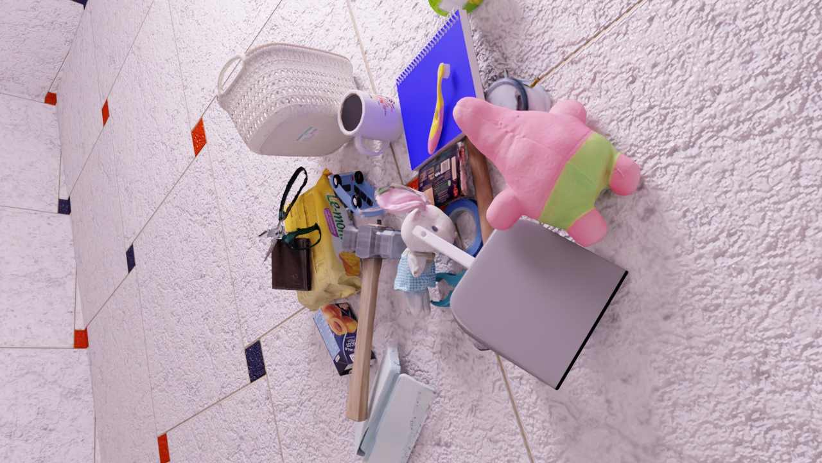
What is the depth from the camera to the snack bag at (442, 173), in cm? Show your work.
Opposite edges: (462, 141), (437, 206)
Actual size across the line of sight ≈ 10.4 cm
Size in pixels = √((462 − 437)² + (206 − 141)²) = 70 px
Focal length ≈ 590 px
Distance = focal length × actual size / size in pixels = 590 × 10.4 / 70 = 87.7 cm
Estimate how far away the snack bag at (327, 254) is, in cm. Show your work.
Opposite edges: (325, 168), (347, 297)
Actual size across the line of sight ≈ 24.8 cm
Size in pixels = √((347 − 325)² + (297 − 168)²) = 131 px
Distance = focal length × actual size / size in pixels = 590 × 24.8 / 131 = 111.7 cm
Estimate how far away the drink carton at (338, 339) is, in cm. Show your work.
Opposite edges: (320, 307), (350, 372)
Actual size across the line of sight ≈ 12.8 cm
Size in pixels = √((350 − 320)² + (372 − 307)²) = 72 px
Distance = focal length × actual size / size in pixels = 590 × 12.8 / 72 = 104.9 cm
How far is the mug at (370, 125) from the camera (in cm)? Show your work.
Opposite edges: (338, 123), (403, 123)
Actual size across the line of sight ≈ 10.9 cm
Size in pixels = 403 − 338 = 65 px
Distance = focal length × actual size / size in pixels = 590 × 10.9 / 65 = 98.9 cm
